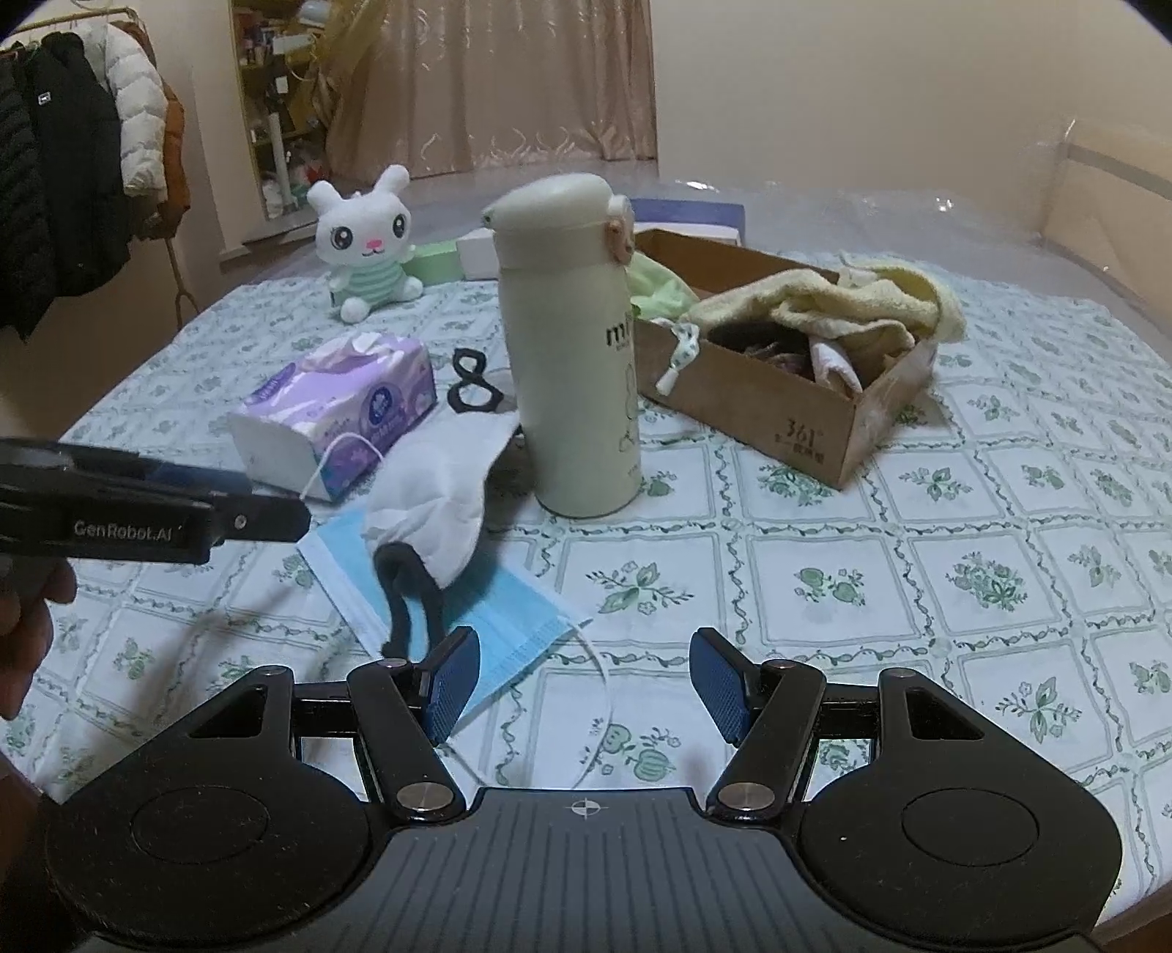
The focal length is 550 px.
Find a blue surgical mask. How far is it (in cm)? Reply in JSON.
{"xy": [507, 623], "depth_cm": 25.6}
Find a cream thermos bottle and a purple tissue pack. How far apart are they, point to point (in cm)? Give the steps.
Cream thermos bottle: at (568, 344), depth ≈ 25.0 cm
Purple tissue pack: at (338, 410), depth ≈ 32.4 cm
Offset in the image plane ≈ 15.1 cm
Depth offset = 32.4 - 25.0 = 7.4 cm
Total distance = sqrt(offset in the image plane^2 + depth offset^2) = sqrt(15.1^2 + 7.4^2) = 16.8 cm
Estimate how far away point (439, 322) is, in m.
0.563
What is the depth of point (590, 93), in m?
1.620
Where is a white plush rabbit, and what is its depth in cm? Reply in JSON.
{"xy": [365, 243], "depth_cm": 54.9}
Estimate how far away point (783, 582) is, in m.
0.262
